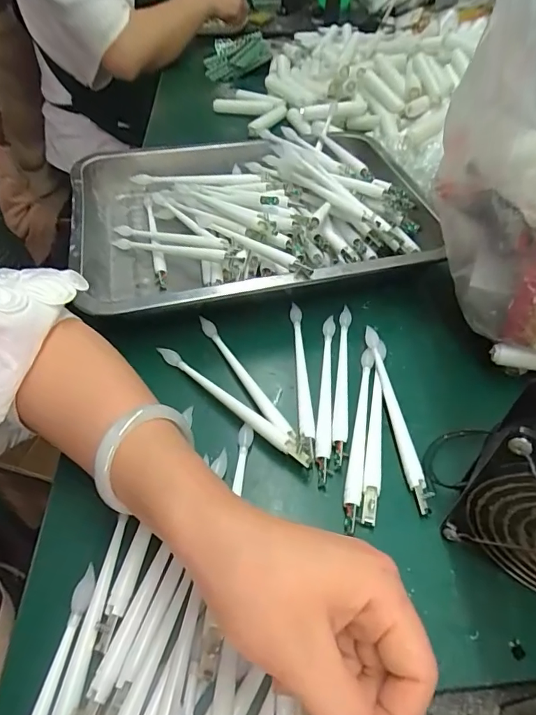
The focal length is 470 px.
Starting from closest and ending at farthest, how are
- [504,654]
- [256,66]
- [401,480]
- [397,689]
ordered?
[397,689] → [504,654] → [401,480] → [256,66]

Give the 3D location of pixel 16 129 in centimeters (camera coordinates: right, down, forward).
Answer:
(-51.5, -46.8, 96.1)

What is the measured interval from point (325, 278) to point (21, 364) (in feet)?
0.76

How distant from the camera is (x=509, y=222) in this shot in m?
0.31

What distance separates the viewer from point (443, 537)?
0.29 meters

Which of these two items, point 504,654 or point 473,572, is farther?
point 473,572

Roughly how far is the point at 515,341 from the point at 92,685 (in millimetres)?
341

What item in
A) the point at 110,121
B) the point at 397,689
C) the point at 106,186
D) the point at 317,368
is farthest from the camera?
the point at 110,121

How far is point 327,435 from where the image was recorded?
1.101ft

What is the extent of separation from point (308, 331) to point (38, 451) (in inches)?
25.52

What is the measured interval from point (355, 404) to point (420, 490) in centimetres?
8.1

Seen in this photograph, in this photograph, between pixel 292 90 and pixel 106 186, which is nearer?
pixel 106 186

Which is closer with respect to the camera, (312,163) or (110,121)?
(312,163)

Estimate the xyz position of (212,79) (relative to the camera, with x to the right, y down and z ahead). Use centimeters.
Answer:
(-8.7, -43.8, 73.9)

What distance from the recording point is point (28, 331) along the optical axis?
0.864 feet

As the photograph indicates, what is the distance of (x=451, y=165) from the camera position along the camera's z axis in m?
0.35

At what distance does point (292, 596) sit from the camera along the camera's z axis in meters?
0.18

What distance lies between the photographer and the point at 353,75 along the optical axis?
2.054 feet

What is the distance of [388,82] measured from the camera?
0.62 metres

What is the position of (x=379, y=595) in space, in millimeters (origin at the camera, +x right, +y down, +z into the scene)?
(44, 95, 187)

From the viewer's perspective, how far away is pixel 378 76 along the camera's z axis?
621 mm

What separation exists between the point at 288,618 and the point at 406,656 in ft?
0.17

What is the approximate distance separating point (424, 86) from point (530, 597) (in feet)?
1.79
